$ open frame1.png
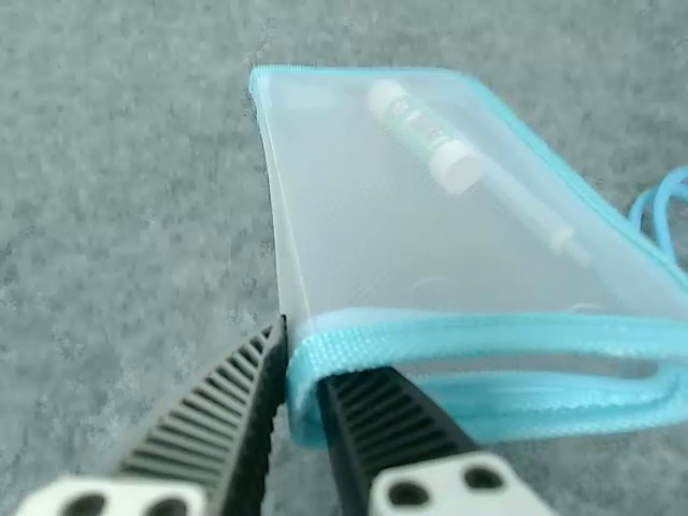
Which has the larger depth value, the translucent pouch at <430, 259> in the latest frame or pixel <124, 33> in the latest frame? pixel <124, 33> in the latest frame
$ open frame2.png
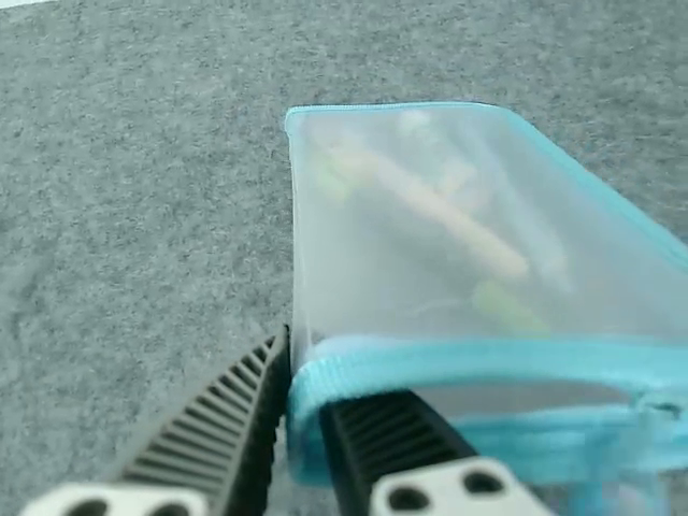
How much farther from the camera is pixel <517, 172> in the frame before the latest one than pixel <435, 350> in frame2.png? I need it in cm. 13.8
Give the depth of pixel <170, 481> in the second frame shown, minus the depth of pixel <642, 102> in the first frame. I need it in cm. -20.6
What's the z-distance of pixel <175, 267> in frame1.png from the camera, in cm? 22.3
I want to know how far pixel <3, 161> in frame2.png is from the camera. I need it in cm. 29.5
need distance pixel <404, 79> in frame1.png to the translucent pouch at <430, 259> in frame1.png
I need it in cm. 12.3
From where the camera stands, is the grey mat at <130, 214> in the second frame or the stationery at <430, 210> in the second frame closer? stationery
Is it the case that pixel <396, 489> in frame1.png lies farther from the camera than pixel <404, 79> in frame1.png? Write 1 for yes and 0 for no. 0
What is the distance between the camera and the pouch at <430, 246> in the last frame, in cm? 19.7
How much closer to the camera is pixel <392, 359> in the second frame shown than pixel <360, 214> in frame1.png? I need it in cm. 12.5
